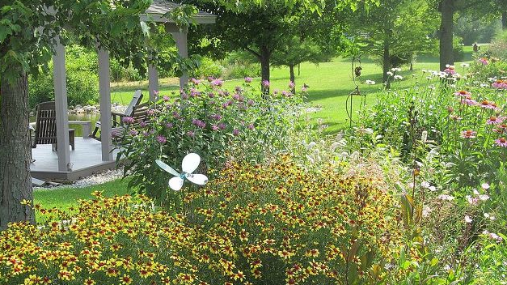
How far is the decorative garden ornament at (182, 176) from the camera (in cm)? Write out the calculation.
Edge pixels: (158, 166), (200, 157)
True size ≈ 26.4 cm
Size in pixels = √((200 − 158)² + (166 − 157)²) = 43 px
Focal length ≈ 690 px
Depth = focal length × true size / size in pixels = 690 × 26.4 / 43 = 423.6 cm
